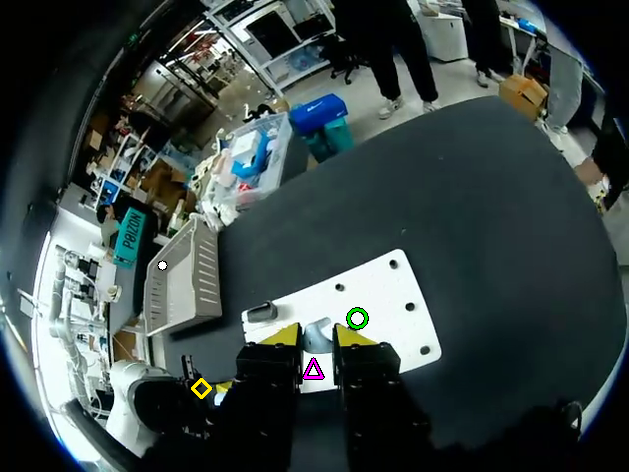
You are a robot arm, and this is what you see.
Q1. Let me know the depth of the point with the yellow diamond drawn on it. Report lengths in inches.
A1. 7 inches

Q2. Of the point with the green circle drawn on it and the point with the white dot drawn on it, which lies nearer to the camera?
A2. the point with the green circle drawn on it

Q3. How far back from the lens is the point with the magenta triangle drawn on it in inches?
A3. 10 inches

